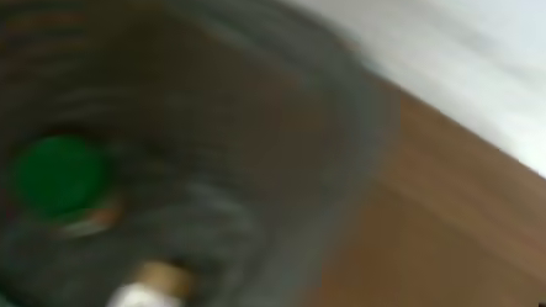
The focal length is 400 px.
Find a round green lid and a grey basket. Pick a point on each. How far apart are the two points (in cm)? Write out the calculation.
Round green lid: at (63, 168), depth: about 33.6 cm
Grey basket: at (224, 95), depth: about 30.2 cm
Offset across the image: about 15.4 cm
Depth offset = 33.6 - 30.2 = 3.4 cm
Distance = sqrt(offset across the image^2 + depth offset^2) = sqrt(15.4^2 + 3.4^2) = 15.8 cm
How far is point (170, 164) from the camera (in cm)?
43.5
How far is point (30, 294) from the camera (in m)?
0.37
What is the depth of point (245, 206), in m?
0.43
